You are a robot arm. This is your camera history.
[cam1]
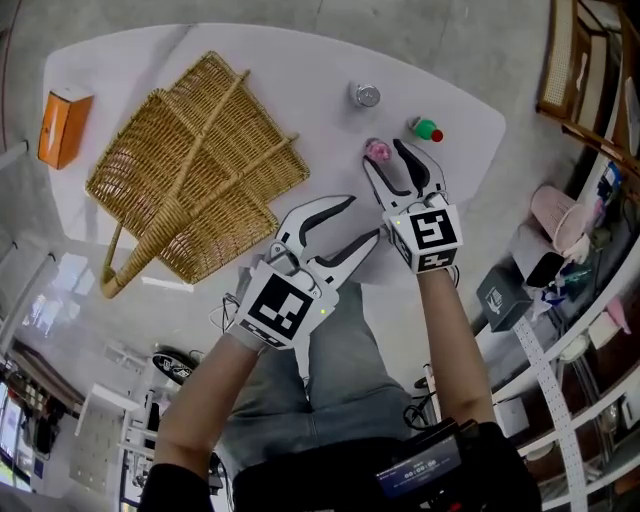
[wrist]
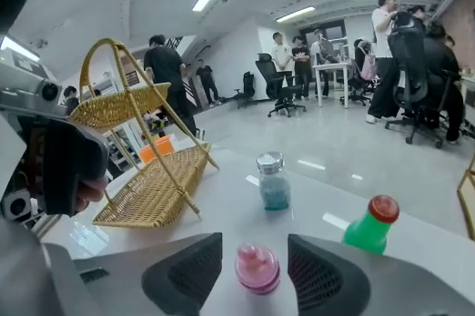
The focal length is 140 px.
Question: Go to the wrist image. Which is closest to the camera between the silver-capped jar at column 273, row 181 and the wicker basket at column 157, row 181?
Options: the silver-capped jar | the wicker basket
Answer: the silver-capped jar

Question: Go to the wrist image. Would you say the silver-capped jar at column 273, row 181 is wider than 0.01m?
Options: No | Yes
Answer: Yes

